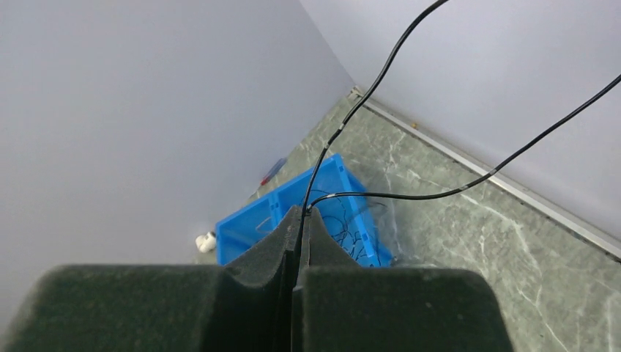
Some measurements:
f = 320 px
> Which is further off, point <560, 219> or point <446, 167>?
Point <446, 167>.
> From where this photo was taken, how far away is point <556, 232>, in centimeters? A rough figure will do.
Approx. 45 cm.
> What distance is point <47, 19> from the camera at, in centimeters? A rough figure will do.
Approx. 46 cm.
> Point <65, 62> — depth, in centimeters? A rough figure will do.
Approx. 50 cm.
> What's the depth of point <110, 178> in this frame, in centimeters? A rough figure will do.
Approx. 62 cm.
